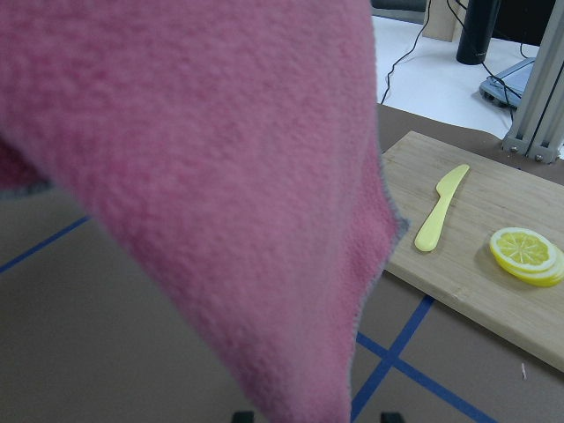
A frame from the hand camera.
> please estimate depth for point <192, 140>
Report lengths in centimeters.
7.9 cm
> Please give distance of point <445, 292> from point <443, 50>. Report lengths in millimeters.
944 mm
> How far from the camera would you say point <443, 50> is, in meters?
1.125 m
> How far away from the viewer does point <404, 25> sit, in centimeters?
128.9 cm
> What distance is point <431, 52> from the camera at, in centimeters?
112.0 cm
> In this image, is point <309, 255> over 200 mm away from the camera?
no
